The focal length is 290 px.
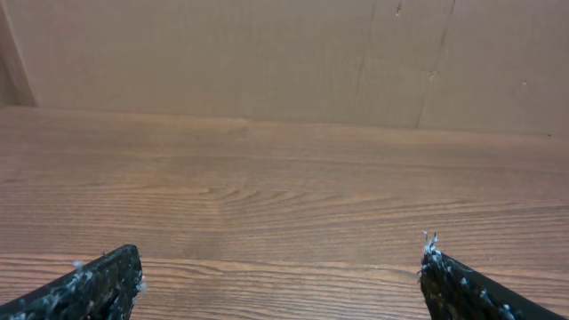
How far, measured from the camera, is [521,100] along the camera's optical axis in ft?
1.983

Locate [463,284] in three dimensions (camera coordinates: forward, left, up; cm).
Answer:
(7.4, -4.6, -3.2)

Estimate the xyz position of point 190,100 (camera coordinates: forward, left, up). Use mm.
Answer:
(601, 198, 125)

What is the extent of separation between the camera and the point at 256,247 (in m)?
0.316

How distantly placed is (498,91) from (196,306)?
2.234ft

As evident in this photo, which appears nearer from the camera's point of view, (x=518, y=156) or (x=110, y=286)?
(x=110, y=286)

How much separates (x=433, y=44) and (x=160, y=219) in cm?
56.3

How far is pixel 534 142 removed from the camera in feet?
1.969

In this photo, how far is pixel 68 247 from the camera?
30.1 cm

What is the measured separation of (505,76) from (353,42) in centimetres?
32.4

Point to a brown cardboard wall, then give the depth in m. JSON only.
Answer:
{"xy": [284, 53], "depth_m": 0.559}

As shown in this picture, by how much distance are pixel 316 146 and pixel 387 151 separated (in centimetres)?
12.8

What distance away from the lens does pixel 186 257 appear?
0.299 meters

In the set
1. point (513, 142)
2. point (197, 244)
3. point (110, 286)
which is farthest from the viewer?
point (513, 142)

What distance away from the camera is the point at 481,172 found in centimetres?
48.2

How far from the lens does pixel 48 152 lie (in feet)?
1.521

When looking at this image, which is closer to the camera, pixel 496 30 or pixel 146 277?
pixel 146 277

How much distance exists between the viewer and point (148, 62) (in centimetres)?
56.5
